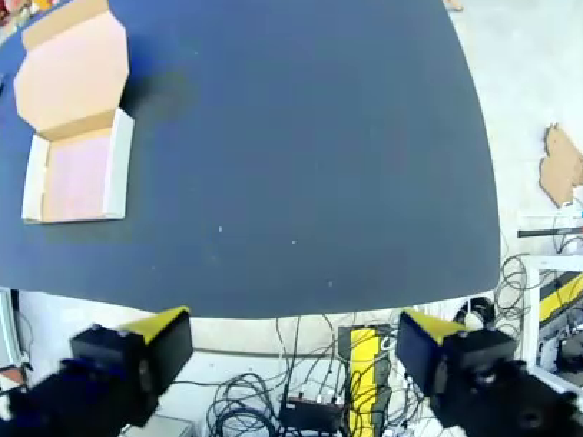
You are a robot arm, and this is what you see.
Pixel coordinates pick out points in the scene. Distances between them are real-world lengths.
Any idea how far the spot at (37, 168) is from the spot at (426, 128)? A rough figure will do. 23 inches.
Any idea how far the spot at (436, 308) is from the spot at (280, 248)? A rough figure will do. 37 inches.
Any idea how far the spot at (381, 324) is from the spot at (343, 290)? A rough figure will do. 31 inches.
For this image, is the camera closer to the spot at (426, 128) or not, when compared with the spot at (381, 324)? Yep.
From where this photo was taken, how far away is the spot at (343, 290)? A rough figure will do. 13 inches.
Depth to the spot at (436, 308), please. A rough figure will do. 40 inches.
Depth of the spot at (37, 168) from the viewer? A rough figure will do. 14 inches.
